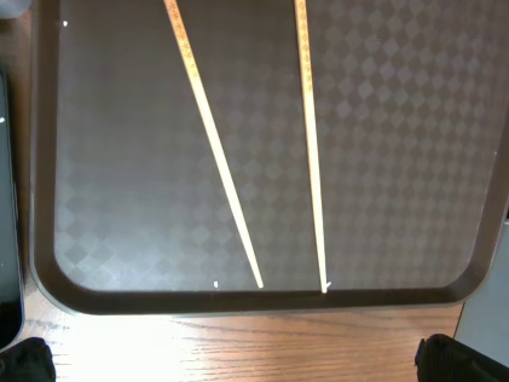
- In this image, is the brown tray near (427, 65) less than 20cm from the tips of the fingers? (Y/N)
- N
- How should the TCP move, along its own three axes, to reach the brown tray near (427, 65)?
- right: 16.4cm; up: 4.3cm; forward: 28.1cm
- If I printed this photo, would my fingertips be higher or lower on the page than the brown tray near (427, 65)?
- lower
